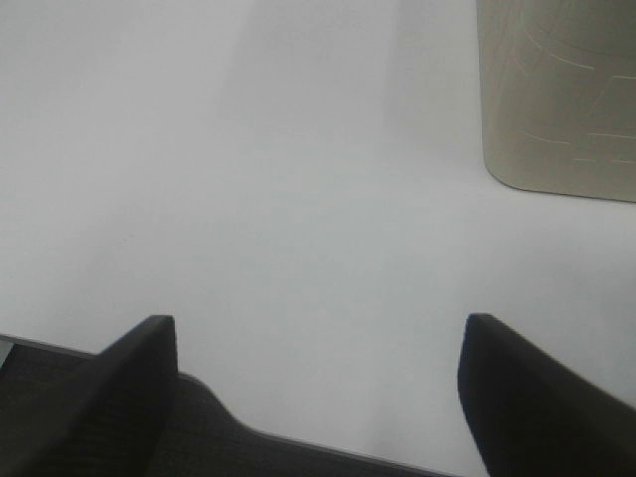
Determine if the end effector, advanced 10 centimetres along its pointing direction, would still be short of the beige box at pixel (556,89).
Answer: Yes
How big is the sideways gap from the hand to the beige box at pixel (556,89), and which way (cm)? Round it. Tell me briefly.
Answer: 15 centimetres to the right, roughly.
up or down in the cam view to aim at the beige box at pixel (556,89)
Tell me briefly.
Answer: Up in the wrist-cam view.
